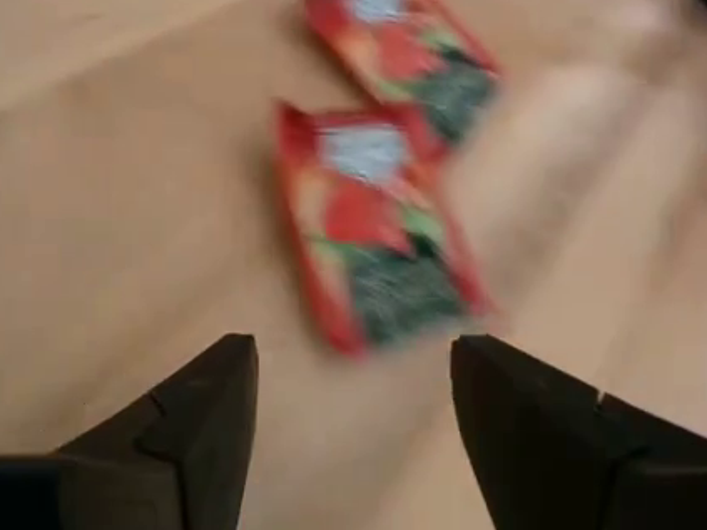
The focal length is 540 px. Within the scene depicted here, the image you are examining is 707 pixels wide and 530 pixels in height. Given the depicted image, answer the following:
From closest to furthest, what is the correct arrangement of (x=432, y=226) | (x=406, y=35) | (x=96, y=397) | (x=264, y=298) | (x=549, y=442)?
(x=549, y=442) → (x=96, y=397) → (x=264, y=298) → (x=432, y=226) → (x=406, y=35)

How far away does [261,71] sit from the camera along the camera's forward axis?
170 mm

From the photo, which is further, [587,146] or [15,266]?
[587,146]

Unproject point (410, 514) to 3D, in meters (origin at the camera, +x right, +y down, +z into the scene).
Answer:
(0.015, 0.066, 0.145)

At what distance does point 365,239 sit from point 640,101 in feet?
0.66

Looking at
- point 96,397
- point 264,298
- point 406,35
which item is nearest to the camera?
point 96,397

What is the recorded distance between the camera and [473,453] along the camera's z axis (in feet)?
0.32

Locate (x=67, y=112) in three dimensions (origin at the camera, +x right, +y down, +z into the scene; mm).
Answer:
(-75, -40, 134)

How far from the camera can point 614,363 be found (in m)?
0.20

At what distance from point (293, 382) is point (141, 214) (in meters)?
0.06

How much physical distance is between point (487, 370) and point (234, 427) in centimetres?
4.1

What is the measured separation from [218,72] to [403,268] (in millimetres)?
82

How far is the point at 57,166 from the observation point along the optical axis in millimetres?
128

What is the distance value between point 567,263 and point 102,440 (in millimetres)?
188

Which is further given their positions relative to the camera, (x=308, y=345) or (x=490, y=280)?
(x=490, y=280)

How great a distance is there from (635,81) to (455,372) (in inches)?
9.74

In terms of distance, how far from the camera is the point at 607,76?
0.903 feet

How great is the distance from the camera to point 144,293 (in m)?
0.13

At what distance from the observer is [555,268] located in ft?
0.68

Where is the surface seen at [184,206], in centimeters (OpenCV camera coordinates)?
(-4.6, -1.6, 14.2)

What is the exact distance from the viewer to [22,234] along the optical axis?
0.392 ft

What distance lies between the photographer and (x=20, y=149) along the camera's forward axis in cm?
12.5

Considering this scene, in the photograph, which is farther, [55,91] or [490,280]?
[490,280]
